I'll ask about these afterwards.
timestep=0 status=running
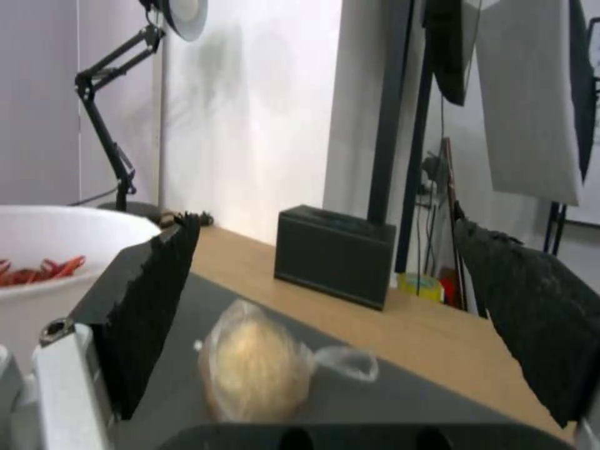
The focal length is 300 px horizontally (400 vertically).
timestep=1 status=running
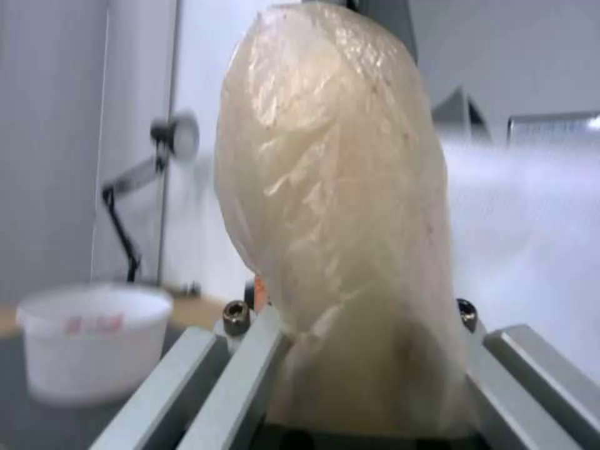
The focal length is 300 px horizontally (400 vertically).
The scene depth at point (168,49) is 111.1cm.
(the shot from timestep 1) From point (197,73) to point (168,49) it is 14.1cm.
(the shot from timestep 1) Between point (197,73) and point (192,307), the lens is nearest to point (192,307).
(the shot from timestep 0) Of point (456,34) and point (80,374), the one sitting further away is point (456,34).
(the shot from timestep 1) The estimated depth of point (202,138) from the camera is 107.7cm.
